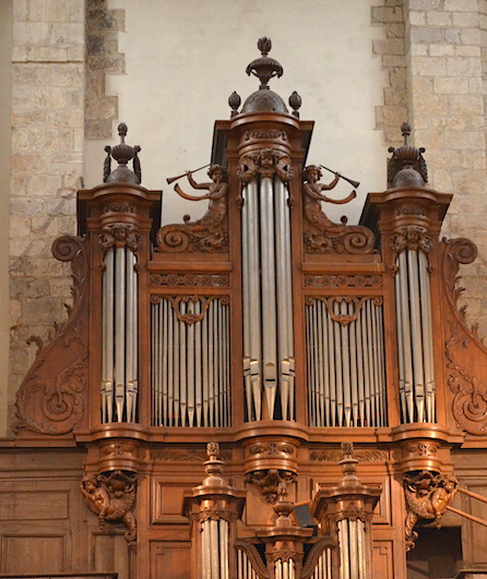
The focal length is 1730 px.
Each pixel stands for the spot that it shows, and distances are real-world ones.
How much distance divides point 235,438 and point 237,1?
18.7 feet

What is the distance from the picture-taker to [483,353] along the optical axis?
16.7m

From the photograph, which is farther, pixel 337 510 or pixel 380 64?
pixel 380 64

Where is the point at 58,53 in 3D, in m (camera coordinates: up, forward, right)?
(2.55, 18.71, -2.00)

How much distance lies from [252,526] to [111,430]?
5.10 feet

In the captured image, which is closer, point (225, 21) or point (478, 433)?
point (478, 433)

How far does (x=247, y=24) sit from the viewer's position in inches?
759

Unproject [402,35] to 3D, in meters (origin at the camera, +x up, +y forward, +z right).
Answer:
(2.84, 19.29, 1.77)

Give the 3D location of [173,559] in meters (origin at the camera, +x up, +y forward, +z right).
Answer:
(-2.47, 15.69, -0.64)

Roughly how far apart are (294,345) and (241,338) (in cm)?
50

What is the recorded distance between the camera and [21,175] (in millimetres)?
18319

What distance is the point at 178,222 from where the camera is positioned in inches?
721

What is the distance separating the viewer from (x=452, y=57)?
18949 mm

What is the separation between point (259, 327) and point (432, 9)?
487 cm

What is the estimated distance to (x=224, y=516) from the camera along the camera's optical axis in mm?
14523

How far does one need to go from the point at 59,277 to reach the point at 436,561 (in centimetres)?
487

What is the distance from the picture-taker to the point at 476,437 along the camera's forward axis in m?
16.3

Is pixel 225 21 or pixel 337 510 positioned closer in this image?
pixel 337 510

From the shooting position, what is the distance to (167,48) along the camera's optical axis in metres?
19.1

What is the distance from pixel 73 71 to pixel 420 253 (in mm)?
4484

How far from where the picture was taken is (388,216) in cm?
1695
